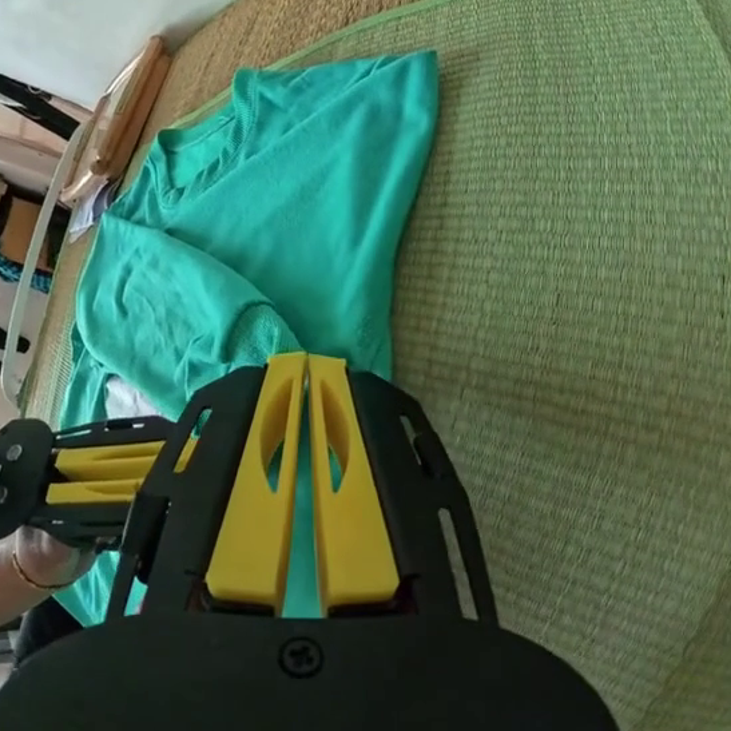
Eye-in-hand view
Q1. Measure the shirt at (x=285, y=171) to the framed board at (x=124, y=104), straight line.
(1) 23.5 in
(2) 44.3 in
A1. (1) 23.5 in

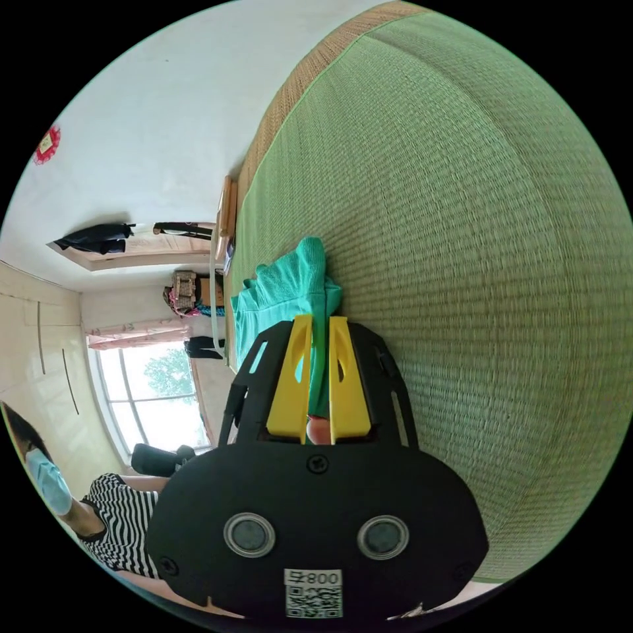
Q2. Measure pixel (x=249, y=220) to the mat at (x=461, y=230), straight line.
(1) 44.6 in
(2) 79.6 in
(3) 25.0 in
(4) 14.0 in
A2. (3) 25.0 in

